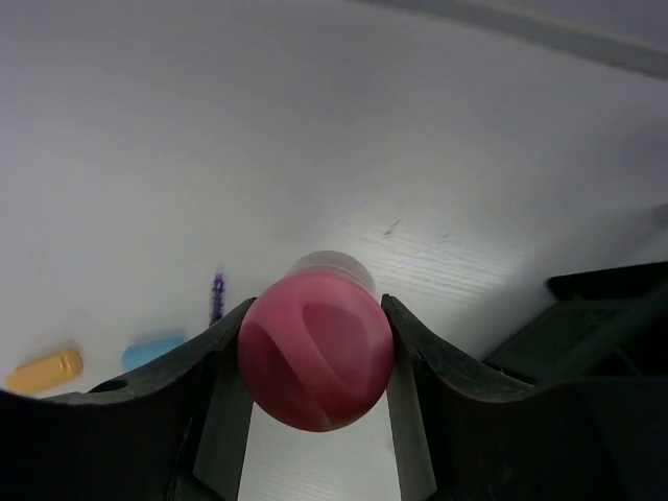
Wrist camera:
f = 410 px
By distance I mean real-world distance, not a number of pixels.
how far between the spot at pixel (573, 384) and the spot at pixel (329, 219) 28.5 centimetres
What is the distance between the camera and the spot at pixel (277, 360)? 10.4 centimetres
Say the depth of the spot at pixel (44, 119). 32.0 centimetres
How far apart are the spot at pixel (277, 360) and the spot at pixel (44, 119) in real space, point to point? 33.2 centimetres
Less than 20 centimetres from the camera: is that where the spot at pixel (582, 56) is? Yes or no? no
does the camera sit more than 19 centimetres from the spot at pixel (323, 153)
Yes or no? yes
Which is at less depth: the spot at pixel (456, 78) or the spot at pixel (573, 384)? the spot at pixel (573, 384)
